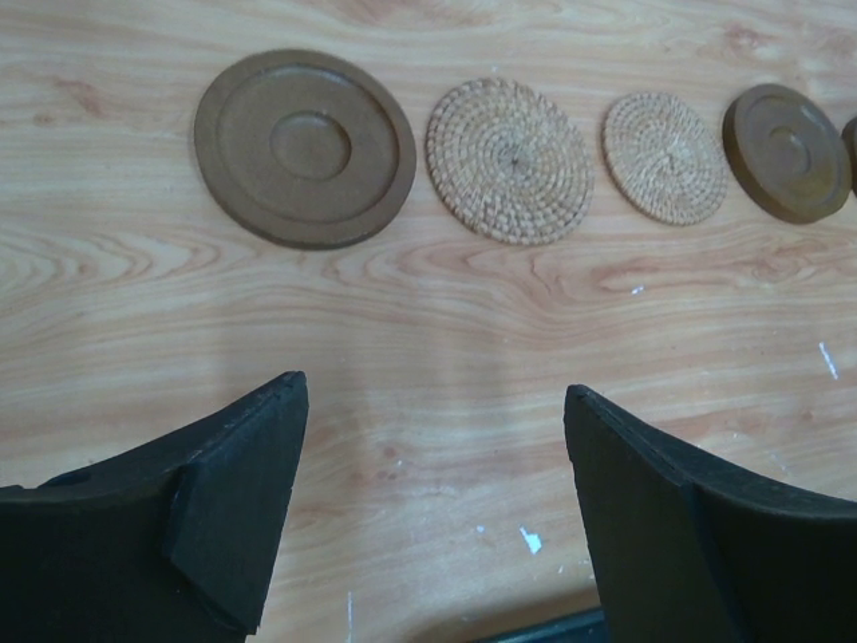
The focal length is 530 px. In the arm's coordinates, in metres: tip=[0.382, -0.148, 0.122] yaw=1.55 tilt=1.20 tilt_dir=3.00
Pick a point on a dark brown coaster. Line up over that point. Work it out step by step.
Dark brown coaster: pixel (304, 141)
Where the gripper would land: (369, 431)
Offset right in the picture ≈ -0.045 m
Offset up in the picture ≈ 0.143 m
Picture right, in the arm's axes = (cos(yaw), sin(yaw)) = (cos(1.55), sin(1.55)) = (0.021, 1.000)
Picture up, in the arm's axes = (-sin(yaw), cos(yaw)) = (-1.000, 0.021)
Move = offset right × picture right + offset up × picture up = -0.045 × (0.021, 1.000) + 0.143 × (-1.000, 0.021) = (-0.144, -0.042) m
New position = tip + move = (0.382, -0.148) + (-0.144, -0.042) = (0.238, -0.190) m
Distance to move = √((-0.144)² + (-0.042)²) = 0.150 m
Lined up already (within 0.02 m)? 0.150 ≥ 0.02, so no
